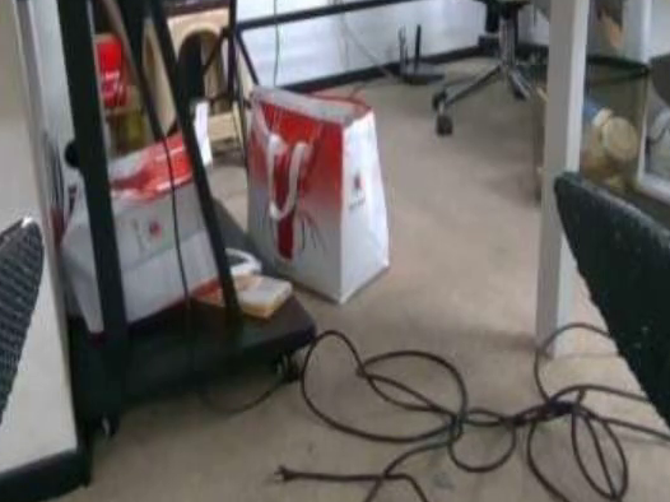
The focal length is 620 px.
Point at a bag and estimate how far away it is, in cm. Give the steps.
Location: (317, 209)
Endpoints: (249, 196), (383, 192)
Size in the image = √((383 - 249)² + (196 - 192)²) = 134 px
True size ≈ 30.5 cm
Distance = focal length × true size / size in the image = 620 × 30.5 / 134 = 141.1 cm
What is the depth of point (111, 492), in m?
0.900
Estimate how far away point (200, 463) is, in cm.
93.1
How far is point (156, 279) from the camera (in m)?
1.074
